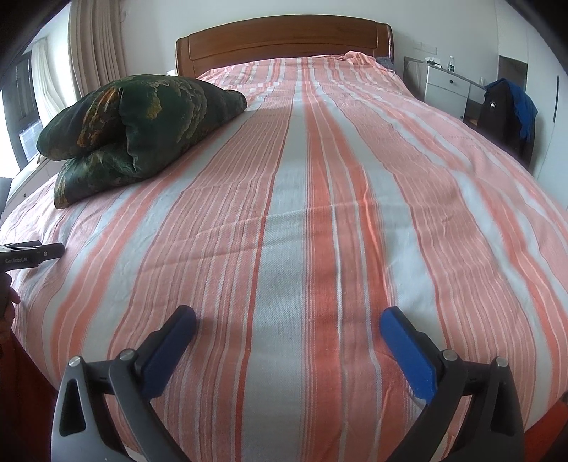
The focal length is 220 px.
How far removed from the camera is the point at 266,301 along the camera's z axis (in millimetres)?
101

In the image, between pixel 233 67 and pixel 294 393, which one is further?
pixel 233 67

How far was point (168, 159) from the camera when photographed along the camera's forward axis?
214 millimetres

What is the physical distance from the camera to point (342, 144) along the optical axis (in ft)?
0.751

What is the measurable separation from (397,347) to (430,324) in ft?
0.097

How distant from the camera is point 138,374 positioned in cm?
4.7

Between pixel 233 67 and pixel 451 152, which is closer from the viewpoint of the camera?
pixel 451 152

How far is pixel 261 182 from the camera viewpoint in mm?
174

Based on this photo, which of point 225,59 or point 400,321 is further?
point 225,59

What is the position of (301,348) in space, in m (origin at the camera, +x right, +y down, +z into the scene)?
(0.006, 0.044, 0.085)

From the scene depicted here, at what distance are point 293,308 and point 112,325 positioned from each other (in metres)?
0.104

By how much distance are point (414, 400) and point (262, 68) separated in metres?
1.610

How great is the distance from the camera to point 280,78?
102.0 centimetres

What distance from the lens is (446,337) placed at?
7.9 cm

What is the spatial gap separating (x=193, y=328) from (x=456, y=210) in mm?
204

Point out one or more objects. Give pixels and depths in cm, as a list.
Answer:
- orange-striped bed sheet [320,199]: 15.4 cm

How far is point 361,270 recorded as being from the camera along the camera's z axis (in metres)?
0.111

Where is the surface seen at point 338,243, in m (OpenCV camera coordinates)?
(0.030, 0.001, 0.124)
